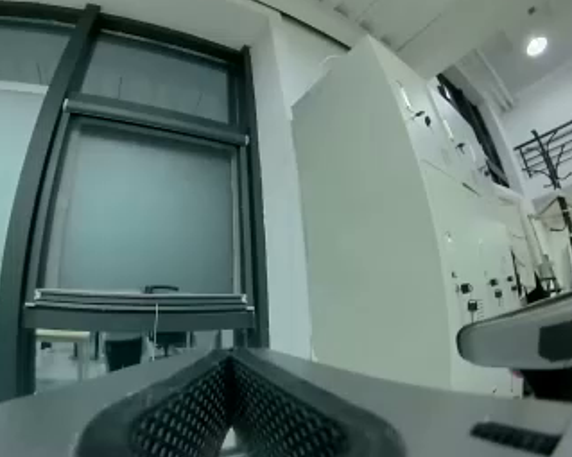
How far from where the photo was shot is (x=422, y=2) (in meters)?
1.577

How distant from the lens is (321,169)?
0.879 metres

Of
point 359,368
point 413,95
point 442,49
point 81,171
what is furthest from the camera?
point 442,49

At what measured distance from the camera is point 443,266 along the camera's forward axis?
0.550 meters

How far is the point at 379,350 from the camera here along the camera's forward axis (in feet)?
2.073

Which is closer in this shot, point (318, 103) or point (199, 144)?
point (318, 103)

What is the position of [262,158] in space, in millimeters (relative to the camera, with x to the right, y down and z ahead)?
(-102, -325, 1232)

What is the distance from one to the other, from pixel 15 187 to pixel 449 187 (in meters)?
1.404

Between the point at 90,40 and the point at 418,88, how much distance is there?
1466mm

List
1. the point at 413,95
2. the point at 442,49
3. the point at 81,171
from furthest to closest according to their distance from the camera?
the point at 442,49, the point at 81,171, the point at 413,95

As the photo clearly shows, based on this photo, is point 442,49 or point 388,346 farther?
point 442,49

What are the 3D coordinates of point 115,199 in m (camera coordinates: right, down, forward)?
(-0.662, -0.114, 0.920)

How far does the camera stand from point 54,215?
0.752 m

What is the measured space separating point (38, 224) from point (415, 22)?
8.650 feet

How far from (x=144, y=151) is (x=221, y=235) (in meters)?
0.510

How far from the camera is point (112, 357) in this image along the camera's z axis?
789mm

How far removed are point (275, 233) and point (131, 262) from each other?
0.573 meters

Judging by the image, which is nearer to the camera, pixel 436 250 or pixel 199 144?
pixel 436 250

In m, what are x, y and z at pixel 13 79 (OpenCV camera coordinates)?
(-1.163, -0.679, 0.721)

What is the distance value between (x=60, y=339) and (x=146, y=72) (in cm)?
132.8

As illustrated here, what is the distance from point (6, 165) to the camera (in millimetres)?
657

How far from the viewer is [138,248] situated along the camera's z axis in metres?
0.934

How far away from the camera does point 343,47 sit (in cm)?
169.8
